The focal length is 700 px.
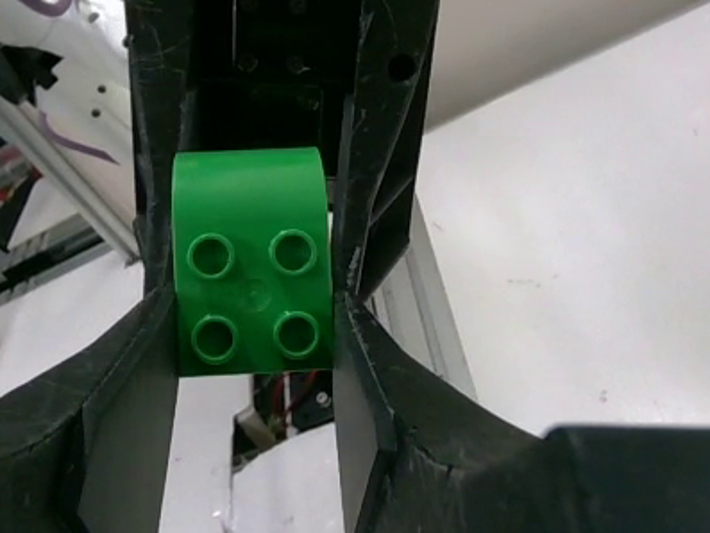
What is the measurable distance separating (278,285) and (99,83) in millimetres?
420

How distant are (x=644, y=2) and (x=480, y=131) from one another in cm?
23.4

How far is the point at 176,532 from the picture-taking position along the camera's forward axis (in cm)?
58.8

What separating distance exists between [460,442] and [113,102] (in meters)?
0.490

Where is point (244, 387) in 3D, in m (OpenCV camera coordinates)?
(-0.105, 0.113, 0.664)

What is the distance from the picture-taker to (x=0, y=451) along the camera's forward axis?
64 millimetres

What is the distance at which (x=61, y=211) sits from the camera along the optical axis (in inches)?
43.63

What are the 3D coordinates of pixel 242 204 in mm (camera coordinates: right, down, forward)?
(-23, -12, 140)

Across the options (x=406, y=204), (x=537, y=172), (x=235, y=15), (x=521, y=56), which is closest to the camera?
(x=235, y=15)

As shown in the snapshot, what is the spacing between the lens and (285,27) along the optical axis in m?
0.208

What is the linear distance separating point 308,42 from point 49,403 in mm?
155

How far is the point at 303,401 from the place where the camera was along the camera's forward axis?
0.609 metres

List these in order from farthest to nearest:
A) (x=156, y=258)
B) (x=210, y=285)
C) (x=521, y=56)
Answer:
(x=521, y=56), (x=156, y=258), (x=210, y=285)

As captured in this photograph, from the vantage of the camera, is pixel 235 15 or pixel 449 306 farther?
pixel 449 306

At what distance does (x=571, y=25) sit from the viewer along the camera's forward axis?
78.7 centimetres

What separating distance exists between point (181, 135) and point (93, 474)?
0.121 meters

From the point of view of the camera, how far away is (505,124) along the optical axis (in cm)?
74.9

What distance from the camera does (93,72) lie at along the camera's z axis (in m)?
0.494

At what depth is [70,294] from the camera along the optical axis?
91.4 centimetres

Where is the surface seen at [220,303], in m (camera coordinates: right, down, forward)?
(-0.027, 0.007, 0.141)

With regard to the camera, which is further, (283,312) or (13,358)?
(13,358)

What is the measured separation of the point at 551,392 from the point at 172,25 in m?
0.416

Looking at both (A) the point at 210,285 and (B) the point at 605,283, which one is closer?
(A) the point at 210,285
